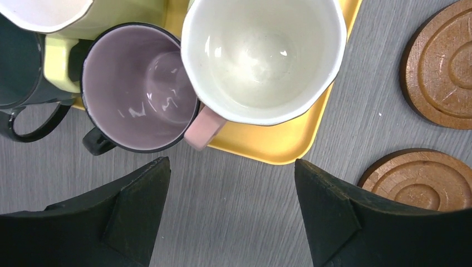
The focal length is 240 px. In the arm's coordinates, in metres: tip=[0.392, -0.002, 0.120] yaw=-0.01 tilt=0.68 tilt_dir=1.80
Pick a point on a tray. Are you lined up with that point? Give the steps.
Tray: at (274, 144)
Going straight down, the gripper lands at: (252, 131)
Offset right in the image ≈ 0.023 m
Offset up in the image ≈ -0.013 m
Image right, in the arm's axes = (cos(yaw), sin(yaw)) = (cos(-0.01), sin(-0.01)) = (1.000, -0.010)
Image up, in the arm's axes = (-sin(yaw), cos(yaw)) = (0.010, 1.000)
Move = offset right × image right + offset up × image up = 0.023 × (1.000, -0.010) + (-0.013) × (0.010, 1.000) = (0.023, -0.013) m
Goal = tip + move = (0.392, -0.002) + (0.023, -0.013) = (0.415, -0.015) m
Distance to move = √(0.023² + (-0.013)²) = 0.026 m
Lined up (within 0.02 m)? 0.026 ≥ 0.02, so no
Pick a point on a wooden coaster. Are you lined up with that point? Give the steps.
Wooden coaster: at (418, 177)
Going straight down, the gripper lands at: (252, 131)
Offset right in the image ≈ 0.159 m
Offset up in the image ≈ -0.039 m
Image right, in the arm's axes = (cos(yaw), sin(yaw)) = (cos(-0.01), sin(-0.01)) = (1.000, -0.010)
Image up, in the arm's axes = (-sin(yaw), cos(yaw)) = (0.010, 1.000)
Move = offset right × image right + offset up × image up = 0.159 × (1.000, -0.010) + (-0.039) × (0.010, 1.000) = (0.159, -0.041) m
Goal = tip + move = (0.392, -0.002) + (0.159, -0.041) = (0.551, -0.043) m
Distance to move = √(0.159² + (-0.041)²) = 0.164 m
Lined up (within 0.02 m)? 0.164 ≥ 0.02, so no
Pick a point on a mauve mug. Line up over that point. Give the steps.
Mauve mug: at (141, 103)
Going straight down, the gripper lands at: (252, 131)
Offset right in the image ≈ -0.109 m
Offset up in the image ≈ 0.030 m
Image right, in the arm's axes = (cos(yaw), sin(yaw)) = (cos(-0.01), sin(-0.01)) = (1.000, -0.010)
Image up, in the arm's axes = (-sin(yaw), cos(yaw)) = (0.010, 1.000)
Move = offset right × image right + offset up × image up = -0.109 × (1.000, -0.010) + 0.030 × (0.010, 1.000) = (-0.109, 0.031) m
Goal = tip + move = (0.392, -0.002) + (-0.109, 0.031) = (0.283, 0.029) m
Distance to move = √((-0.109)² + 0.031²) = 0.113 m
Lined up before moving (within 0.02 m)? 0.113 ≥ 0.02, so no
